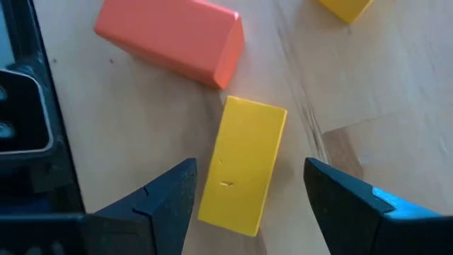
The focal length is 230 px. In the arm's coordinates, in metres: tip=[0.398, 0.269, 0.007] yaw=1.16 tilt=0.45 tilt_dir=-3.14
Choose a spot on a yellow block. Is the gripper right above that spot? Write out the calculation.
Yellow block: pixel (252, 123)
Going straight down, the gripper lands at: (253, 166)
Error right in the image ~ 0.000 m
Error up in the image ~ 0.021 m
Image right, in the arm's axes = (cos(yaw), sin(yaw)) = (cos(1.16), sin(1.16)) = (0.399, 0.917)
Image up, in the arm's axes = (-sin(yaw), cos(yaw)) = (-0.917, 0.399)
Move = error right * image right + error up * image up = 0.000 * (0.399, 0.917) + 0.021 * (-0.917, 0.399) = (-0.019, 0.008) m
Goal = tip + move = (0.398, 0.269) + (-0.019, 0.008) = (0.379, 0.277) m
Length of the move = sqrt((-0.019)**2 + 0.008**2) = 0.021 m
Lined up (within 0.02 m)? 0.021 >= 0.02, so no
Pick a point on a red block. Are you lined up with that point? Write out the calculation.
Red block: pixel (182, 34)
Going straight down, the gripper lands at: (253, 166)
Error right in the image ~ -0.027 m
Error up in the image ~ 0.057 m
Image right, in the arm's axes = (cos(yaw), sin(yaw)) = (cos(1.16), sin(1.16)) = (0.399, 0.917)
Image up, in the arm's axes = (-sin(yaw), cos(yaw)) = (-0.917, 0.399)
Move = error right * image right + error up * image up = -0.027 * (0.399, 0.917) + 0.057 * (-0.917, 0.399) = (-0.063, -0.002) m
Goal = tip + move = (0.398, 0.269) + (-0.063, -0.002) = (0.335, 0.267) m
Length of the move = sqrt((-0.063)**2 + (-0.002)**2) = 0.063 m
Lined up (within 0.02 m)? 0.063 >= 0.02, so no
